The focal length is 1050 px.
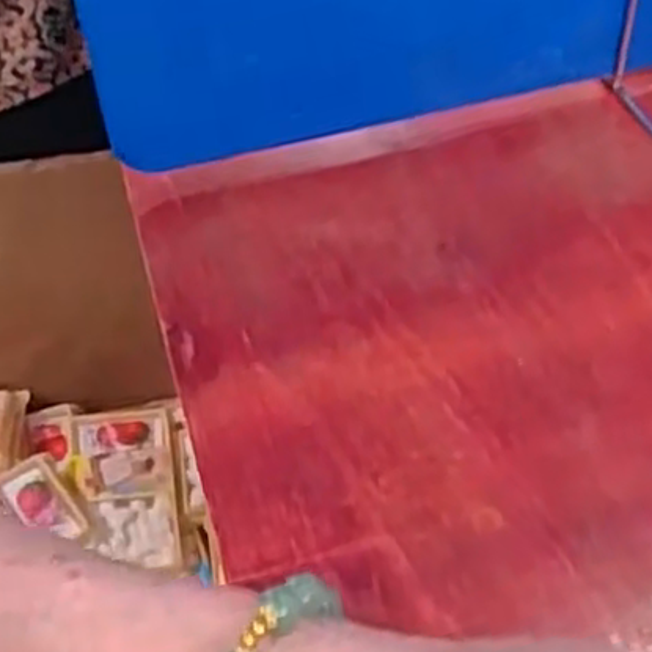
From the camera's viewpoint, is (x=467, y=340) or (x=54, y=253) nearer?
(x=467, y=340)

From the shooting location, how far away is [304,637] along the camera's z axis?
22.7cm

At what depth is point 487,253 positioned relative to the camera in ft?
1.343

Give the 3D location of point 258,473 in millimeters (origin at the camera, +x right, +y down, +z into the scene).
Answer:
(-22, 48, 345)

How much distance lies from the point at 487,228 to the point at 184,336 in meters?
0.129

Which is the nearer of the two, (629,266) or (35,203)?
(629,266)

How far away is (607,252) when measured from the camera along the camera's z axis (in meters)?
0.402

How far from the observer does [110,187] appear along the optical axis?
25.48 inches

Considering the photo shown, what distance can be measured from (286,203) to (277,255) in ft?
0.106

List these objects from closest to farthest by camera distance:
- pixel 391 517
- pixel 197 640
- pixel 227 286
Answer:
pixel 197 640 < pixel 391 517 < pixel 227 286

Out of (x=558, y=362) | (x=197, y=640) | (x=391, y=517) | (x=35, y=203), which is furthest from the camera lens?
(x=35, y=203)

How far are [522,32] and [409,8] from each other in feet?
0.230

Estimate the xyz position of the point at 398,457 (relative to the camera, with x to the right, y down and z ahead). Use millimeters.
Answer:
(24, 43, 343)

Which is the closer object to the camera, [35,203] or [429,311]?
[429,311]

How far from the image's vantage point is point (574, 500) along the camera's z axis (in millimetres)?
330

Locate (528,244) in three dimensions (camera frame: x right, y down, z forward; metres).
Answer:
(0.080, -0.032, 0.410)

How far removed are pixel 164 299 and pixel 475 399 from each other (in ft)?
0.415

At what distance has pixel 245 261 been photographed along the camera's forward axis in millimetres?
418

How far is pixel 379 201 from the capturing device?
0.438 m

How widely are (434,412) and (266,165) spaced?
0.498 ft

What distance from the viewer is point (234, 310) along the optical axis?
0.396 metres

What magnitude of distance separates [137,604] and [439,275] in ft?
0.646

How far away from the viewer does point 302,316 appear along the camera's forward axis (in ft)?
1.280
